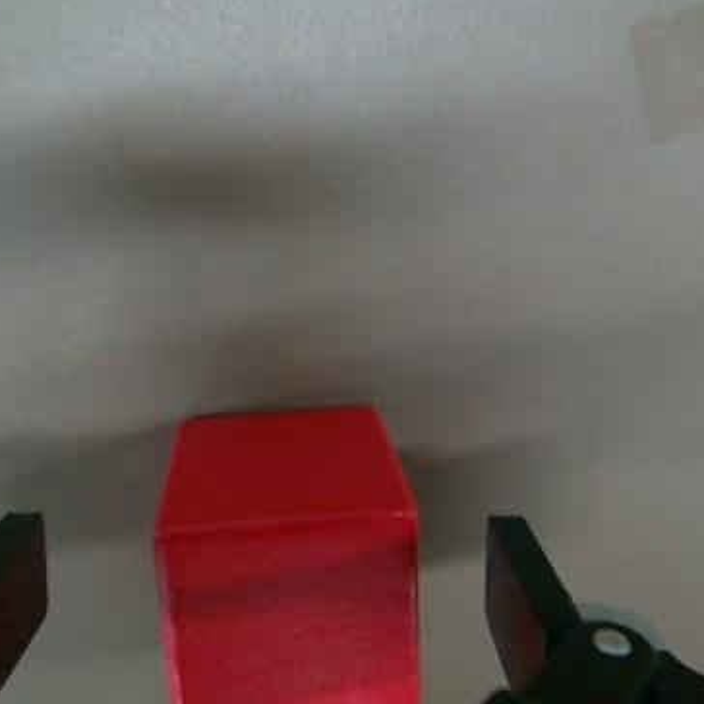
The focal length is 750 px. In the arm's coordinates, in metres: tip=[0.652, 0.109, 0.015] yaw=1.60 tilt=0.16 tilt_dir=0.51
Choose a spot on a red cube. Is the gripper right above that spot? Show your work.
Red cube: at (285, 550)
Where the gripper would land: (268, 533)
Offset right in the picture ≈ 0.003 m
Offset up in the picture ≈ 0.014 m (measured in the arm's xy plane; from this camera angle, the point appears below the landing spot)
Picture right, in the arm's axes = (cos(yaw), sin(yaw)) = (cos(1.60), sin(1.60)) = (-0.029, 1.000)
Picture up, in the arm's axes = (-sin(yaw), cos(yaw)) = (-1.000, -0.029)
Move = offset right × picture right + offset up × picture up = 0.003 × (-0.029, 1.000) + 0.014 × (-1.000, -0.029) = (-0.014, 0.003) m
New position = tip + move = (0.652, 0.109) + (-0.014, 0.003) = (0.638, 0.112) m
Distance to move = √((-0.014)² + 0.003²) = 0.014 m
Lined up (within 0.02 m)? 0.014 < 0.02, so yes
